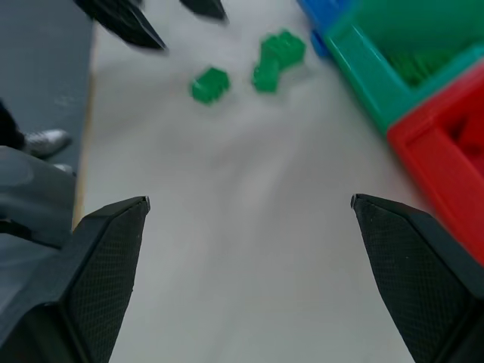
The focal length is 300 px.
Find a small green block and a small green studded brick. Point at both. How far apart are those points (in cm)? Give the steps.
Small green block: pixel (265, 77), depth ~ 27.0 cm
Small green studded brick: pixel (212, 83), depth ~ 26.1 cm
Offset in the image plane ~ 4.7 cm
Depth offset = 27.0 - 26.1 = 0.9 cm
Straight-line distance = sqrt(offset in the image plane**2 + depth offset**2) = sqrt(4.7**2 + 0.9**2) = 4.8 cm
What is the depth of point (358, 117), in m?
0.259
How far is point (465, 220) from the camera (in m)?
0.173
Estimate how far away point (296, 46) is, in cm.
28.6
